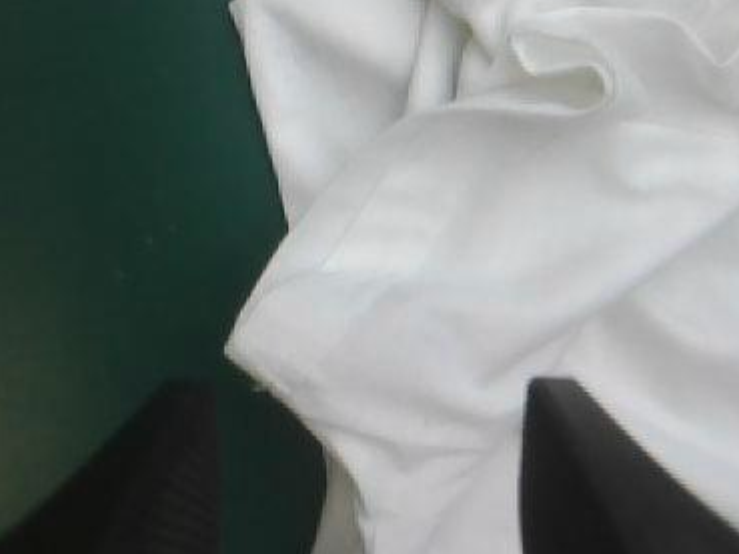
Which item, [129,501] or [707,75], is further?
[707,75]

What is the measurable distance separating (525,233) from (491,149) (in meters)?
0.03

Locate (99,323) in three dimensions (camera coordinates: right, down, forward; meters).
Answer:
(-0.083, 0.014, 0.308)

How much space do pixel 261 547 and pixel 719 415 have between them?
145mm

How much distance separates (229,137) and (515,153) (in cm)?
8.8

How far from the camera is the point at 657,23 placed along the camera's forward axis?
267 millimetres

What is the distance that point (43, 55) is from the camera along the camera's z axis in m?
0.30

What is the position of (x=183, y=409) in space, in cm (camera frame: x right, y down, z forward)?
(-2.0, 1.4, 10.7)

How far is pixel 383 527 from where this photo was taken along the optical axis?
0.899 feet

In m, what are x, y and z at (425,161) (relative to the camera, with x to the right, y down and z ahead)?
(0.016, -0.034, 0.289)

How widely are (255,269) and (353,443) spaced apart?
70 mm

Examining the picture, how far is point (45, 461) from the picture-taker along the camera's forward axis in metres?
0.31

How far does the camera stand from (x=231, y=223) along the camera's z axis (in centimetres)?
30.6

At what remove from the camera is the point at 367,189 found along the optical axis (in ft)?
0.94

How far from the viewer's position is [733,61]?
280 mm

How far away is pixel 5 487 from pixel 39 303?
0.186ft

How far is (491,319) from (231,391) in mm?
90

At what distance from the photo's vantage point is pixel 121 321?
1.010ft

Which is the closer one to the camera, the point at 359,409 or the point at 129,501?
the point at 129,501

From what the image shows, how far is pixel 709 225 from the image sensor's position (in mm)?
290
